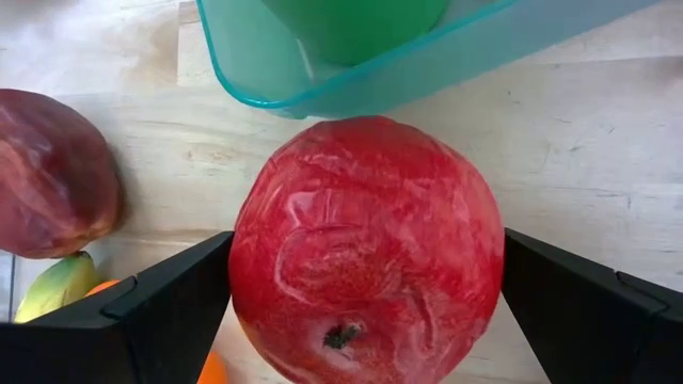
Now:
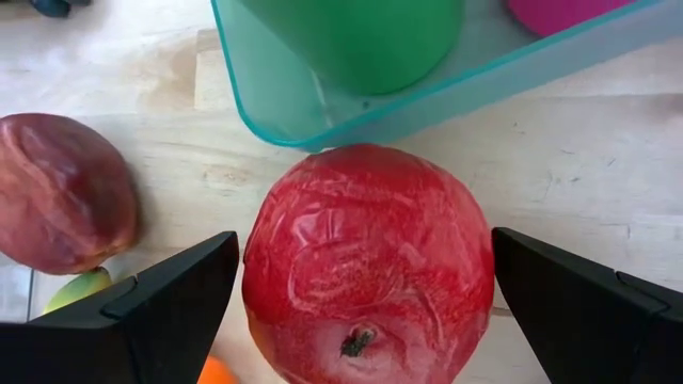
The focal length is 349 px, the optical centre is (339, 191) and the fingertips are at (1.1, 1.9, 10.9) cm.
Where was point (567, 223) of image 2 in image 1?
[564, 195]
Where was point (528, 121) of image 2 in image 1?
[523, 89]
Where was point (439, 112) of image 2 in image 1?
[430, 76]
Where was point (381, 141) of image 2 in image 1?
[373, 108]
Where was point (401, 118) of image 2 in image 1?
[390, 79]
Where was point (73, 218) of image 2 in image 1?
[49, 198]
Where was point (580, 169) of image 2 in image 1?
[578, 138]
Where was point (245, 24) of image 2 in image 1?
out of view
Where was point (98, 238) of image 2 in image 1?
[77, 220]
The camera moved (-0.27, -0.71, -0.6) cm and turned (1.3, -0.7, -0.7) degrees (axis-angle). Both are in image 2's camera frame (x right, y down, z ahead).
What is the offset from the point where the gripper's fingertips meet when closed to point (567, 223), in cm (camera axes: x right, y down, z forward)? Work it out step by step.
Match in image 1: (564, 195)
Lens distortion: small
With the camera's turn undone = (564, 195) rotated by (-1.3, 0.7, 0.7) degrees = (570, 206)
Parallax in y = 206 - 223 = -17 px
Pixels from centre = 206 - 191 = 15 px
Depth = (focal length * move down - pixels from centre * move ahead) / parallax = (349 * (-0.71) - 15 * (-0.6)) / (-17) = (-247.79 - (-9)) / (-17) = -238.79 / (-17) = 14.0 cm
Right of the camera = (x - centre x) * depth / focal length = (567 - 339) * 14.0 / 349 = 9.1 cm
Down from the camera = (y - centre y) * depth / focal length = (223 - 191) * 14.0 / 349 = 1.3 cm
From the fingertips = (right, down, depth) - fingertips = (9.1, 1.3, 14.0) - (1.1, 1.9, 10.9) = (8.0, -0.6, 3.1) cm
If I closed now, would that point be between the fingertips? no
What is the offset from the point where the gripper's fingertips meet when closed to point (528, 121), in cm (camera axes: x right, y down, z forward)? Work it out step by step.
Match in image 1: (523, 89)
Lens distortion: small
With the camera's turn undone = (523, 89) rotated by (-1.3, 0.7, 0.7) degrees = (528, 99)
Parallax in y = 99 - 121 = -22 px
Pixels from centre = 99 - 191 = -92 px
Depth = (focal length * move down - pixels from centre * move ahead) / parallax = (349 * (-0.71) - (-92) * (-0.6)) / (-22) = (-247.79 - 55.2) / (-22) = -302.99 / (-22) = 13.8 cm
Right of the camera = (x - centre x) * depth / focal length = (528 - 339) * 13.8 / 349 = 7.5 cm
Down from the camera = (y - centre y) * depth / focal length = (121 - 191) * 13.8 / 349 = -2.8 cm
From the fingertips = (right, down, depth) - fingertips = (7.5, -2.8, 13.8) - (1.1, 1.9, 10.9) = (6.4, -4.7, 2.9) cm
If I closed now, would that point be between the fingertips? no
